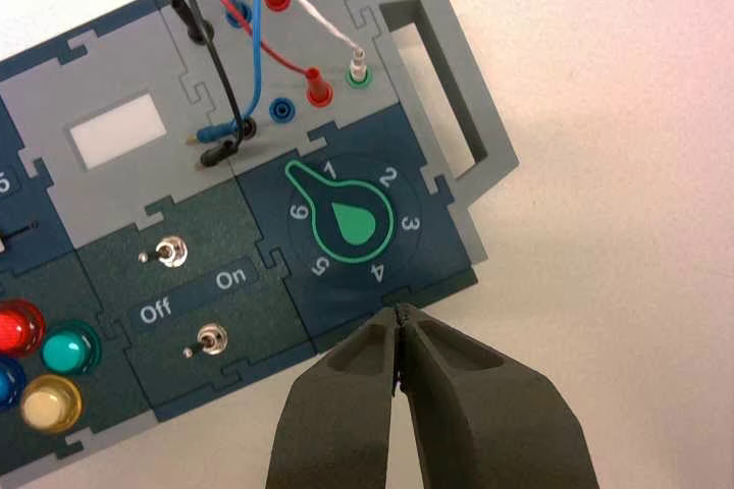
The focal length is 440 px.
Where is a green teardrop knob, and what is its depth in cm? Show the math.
Pixel: (354, 220)
Edge pixels: (310, 219), (379, 188)
Apparent span = √((379 − 310)² + (219 − 188)²) = 76 px
True span ≈ 3.8 cm
Depth = focal length × true span ÷ apparent span = 440 × 3.8 ÷ 76 = 22.0 cm
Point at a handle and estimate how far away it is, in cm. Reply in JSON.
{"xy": [454, 92], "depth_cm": 24.3}
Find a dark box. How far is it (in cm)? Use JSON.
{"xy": [250, 214], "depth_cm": 23.6}
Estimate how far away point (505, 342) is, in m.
0.328
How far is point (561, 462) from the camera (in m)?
0.070
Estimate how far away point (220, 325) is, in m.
0.239
